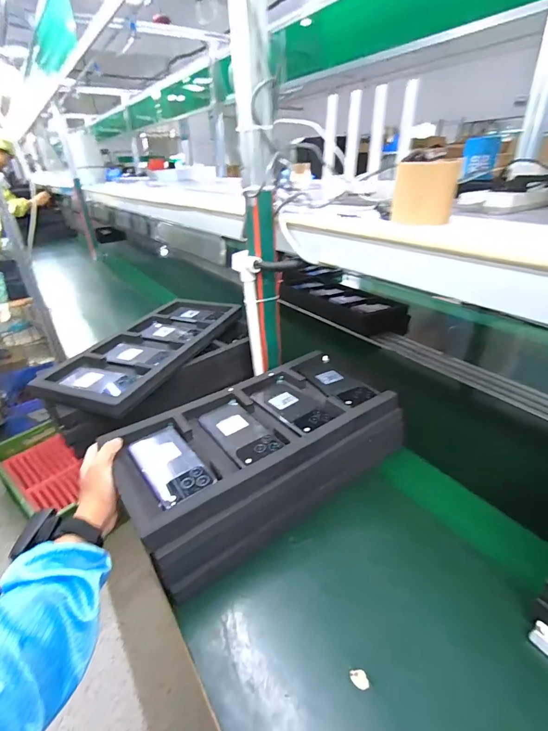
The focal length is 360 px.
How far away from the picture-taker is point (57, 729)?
0.905 metres

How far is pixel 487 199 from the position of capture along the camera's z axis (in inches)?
23.96

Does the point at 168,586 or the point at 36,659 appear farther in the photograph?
the point at 168,586

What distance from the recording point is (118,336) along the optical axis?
83.8cm

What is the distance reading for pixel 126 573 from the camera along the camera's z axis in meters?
1.218

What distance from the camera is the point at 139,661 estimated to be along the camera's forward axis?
1037 millimetres

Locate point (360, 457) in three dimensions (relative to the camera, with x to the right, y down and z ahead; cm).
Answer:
(14.7, 15.7, 62.4)

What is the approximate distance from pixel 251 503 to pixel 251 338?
0.354m

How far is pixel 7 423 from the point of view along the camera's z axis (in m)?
2.029

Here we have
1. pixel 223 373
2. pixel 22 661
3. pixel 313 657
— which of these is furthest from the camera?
pixel 223 373

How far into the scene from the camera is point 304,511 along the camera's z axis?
56.6cm

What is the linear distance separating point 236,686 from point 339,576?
17.5 cm

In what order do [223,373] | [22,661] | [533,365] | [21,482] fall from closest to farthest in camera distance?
[22,661]
[223,373]
[533,365]
[21,482]

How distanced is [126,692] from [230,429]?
3.041ft

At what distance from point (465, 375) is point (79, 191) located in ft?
8.160

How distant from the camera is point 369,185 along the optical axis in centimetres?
75.1

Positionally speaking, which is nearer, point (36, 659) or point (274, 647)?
point (36, 659)

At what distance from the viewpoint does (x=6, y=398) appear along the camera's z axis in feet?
6.622

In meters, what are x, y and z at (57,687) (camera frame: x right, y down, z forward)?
(-0.198, 0.294, 0.333)

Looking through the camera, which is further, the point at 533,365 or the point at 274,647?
the point at 533,365

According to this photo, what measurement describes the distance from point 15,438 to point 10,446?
44 mm

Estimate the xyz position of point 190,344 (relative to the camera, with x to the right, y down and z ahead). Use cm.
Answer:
(-17.9, -4.5, 78.1)

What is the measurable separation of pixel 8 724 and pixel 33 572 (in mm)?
129
